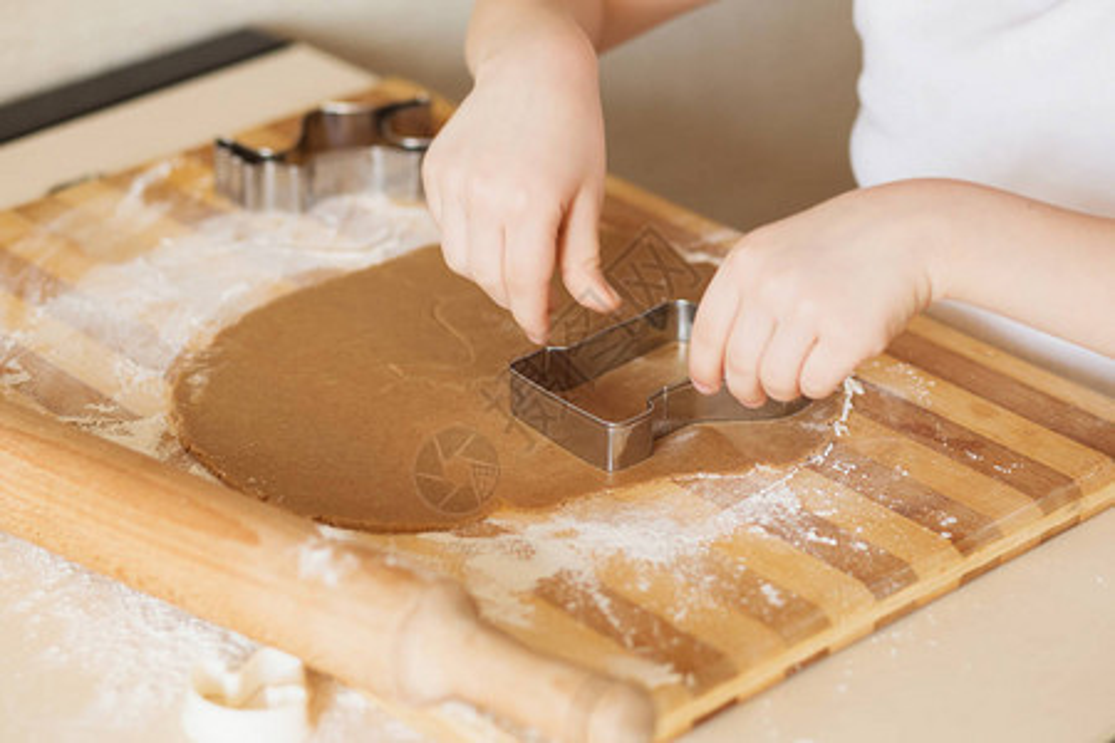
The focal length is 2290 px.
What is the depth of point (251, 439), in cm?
76.0
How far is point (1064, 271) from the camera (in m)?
0.74
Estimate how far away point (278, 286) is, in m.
0.86
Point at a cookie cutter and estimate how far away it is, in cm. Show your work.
Pixel: (605, 357)
Opposite edges: (511, 395), (806, 399)
Size in the image = √((806 - 511)² + (399 - 395)²) = 295 px
Physical size ≈ 10.0 cm
Distance = focal length × physical size / size in the image = 2290 × 10.0 / 295 = 77.6 cm
